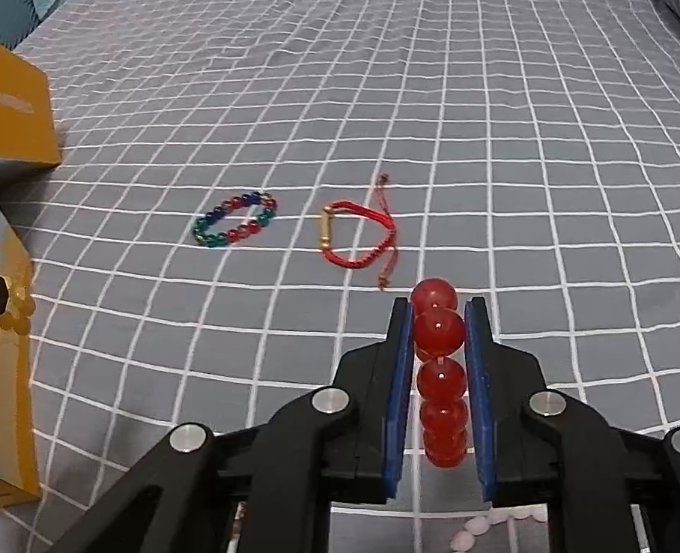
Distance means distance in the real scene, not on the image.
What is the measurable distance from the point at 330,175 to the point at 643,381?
30.5cm

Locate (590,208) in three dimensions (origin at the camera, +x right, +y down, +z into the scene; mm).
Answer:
(202, -51, 332)

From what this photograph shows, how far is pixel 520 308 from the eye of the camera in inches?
11.36

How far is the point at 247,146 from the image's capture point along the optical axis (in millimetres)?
460

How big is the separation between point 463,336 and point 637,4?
86.6 cm

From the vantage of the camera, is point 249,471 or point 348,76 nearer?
point 249,471

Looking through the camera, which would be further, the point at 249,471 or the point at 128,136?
the point at 128,136

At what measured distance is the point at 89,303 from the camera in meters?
0.343

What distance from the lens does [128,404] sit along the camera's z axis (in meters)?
0.286

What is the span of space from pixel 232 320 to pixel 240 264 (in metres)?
0.051

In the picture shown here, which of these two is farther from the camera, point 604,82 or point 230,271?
point 604,82

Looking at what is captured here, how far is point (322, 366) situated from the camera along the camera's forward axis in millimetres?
287

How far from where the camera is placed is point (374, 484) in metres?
0.072

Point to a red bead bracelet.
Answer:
(441, 378)

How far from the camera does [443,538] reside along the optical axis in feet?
0.699

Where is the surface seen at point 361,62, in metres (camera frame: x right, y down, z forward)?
(0.020, -0.280, 0.564)

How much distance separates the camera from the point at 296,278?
1.095 feet

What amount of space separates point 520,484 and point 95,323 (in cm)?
34.5
